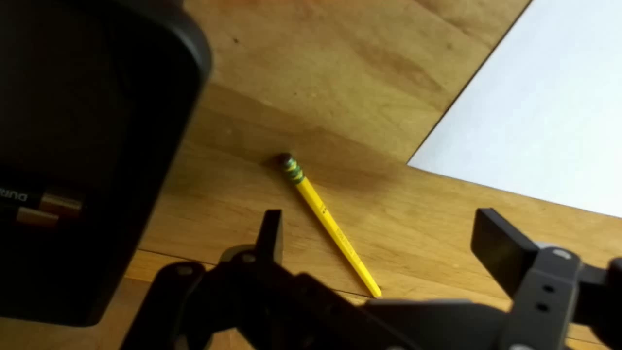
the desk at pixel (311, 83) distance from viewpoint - 13.6 cm
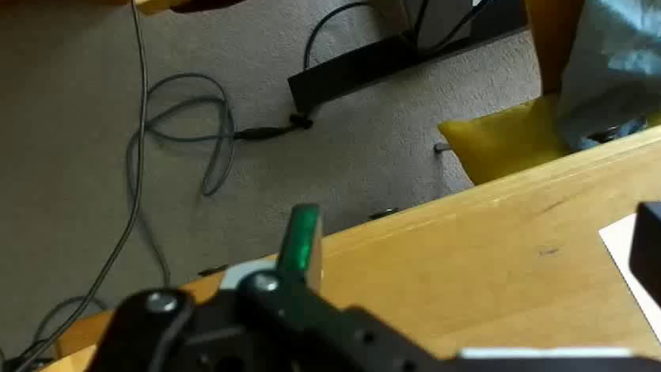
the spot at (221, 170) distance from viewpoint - 116.1 cm
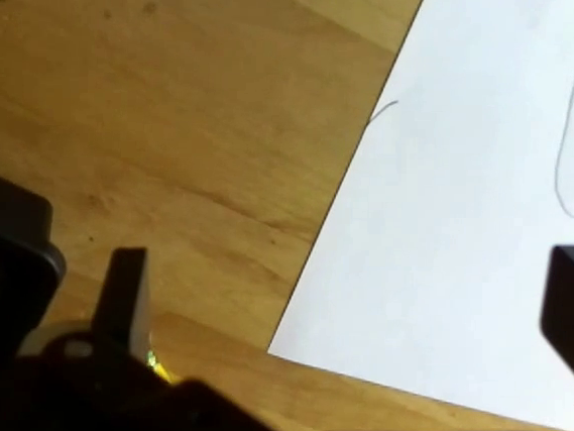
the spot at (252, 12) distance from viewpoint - 25.3 cm
